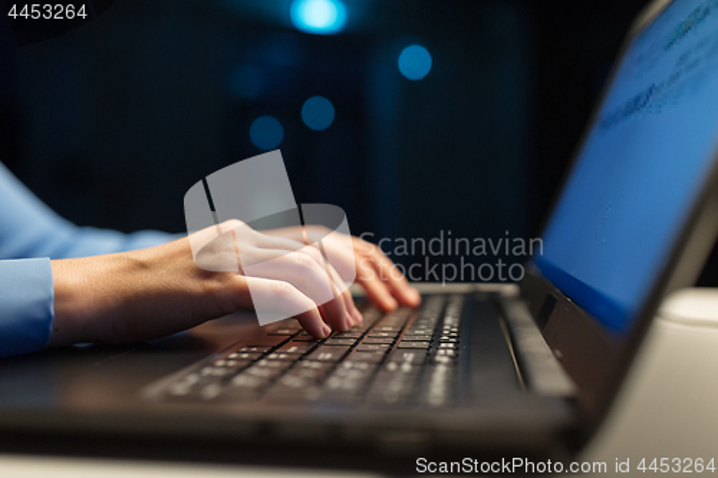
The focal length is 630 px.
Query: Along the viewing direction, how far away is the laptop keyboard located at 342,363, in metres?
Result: 0.248 m
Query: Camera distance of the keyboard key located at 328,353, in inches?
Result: 10.6 in
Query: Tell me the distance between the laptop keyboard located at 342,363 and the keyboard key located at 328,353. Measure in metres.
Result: 0.023 m
